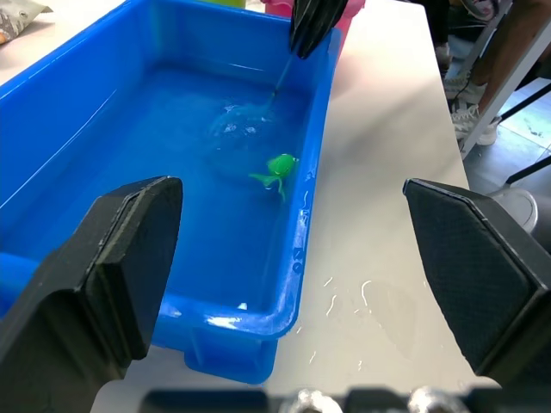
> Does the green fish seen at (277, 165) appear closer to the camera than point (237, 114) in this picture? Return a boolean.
True
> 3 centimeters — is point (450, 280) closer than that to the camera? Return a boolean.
False
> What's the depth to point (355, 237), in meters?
0.249 meters.
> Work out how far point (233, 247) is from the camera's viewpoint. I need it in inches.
8.5 inches.
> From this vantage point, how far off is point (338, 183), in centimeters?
28.1 centimeters.
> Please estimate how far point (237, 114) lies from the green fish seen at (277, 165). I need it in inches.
3.1 inches.
